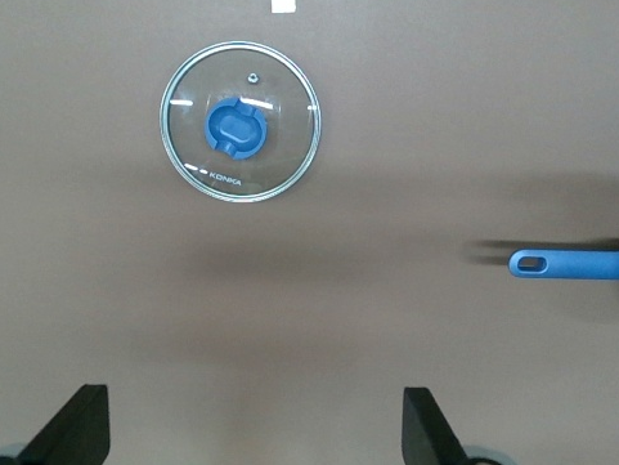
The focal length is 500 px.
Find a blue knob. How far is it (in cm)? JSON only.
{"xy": [236, 124], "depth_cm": 50.7}
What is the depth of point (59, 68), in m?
0.515
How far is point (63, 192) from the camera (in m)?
0.552
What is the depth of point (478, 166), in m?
0.551
